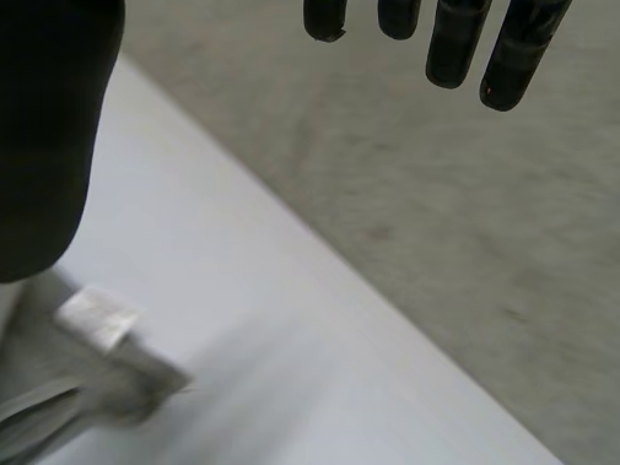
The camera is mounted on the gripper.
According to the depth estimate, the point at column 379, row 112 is six hundred sixty-six millimetres from the camera.
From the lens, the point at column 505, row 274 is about six hundred forty-two millimetres away.
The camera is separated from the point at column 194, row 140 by seven hundred forty-two millimetres.
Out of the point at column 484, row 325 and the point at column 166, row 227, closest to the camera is the point at column 166, row 227.
